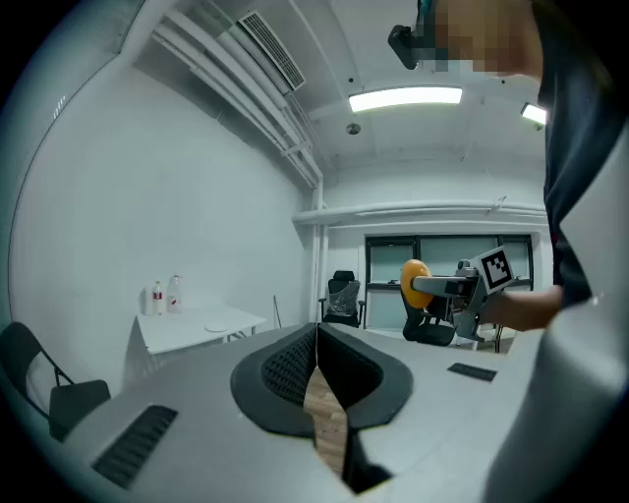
please estimate depth for the plate
Use metres. Answer: 0.78 meters
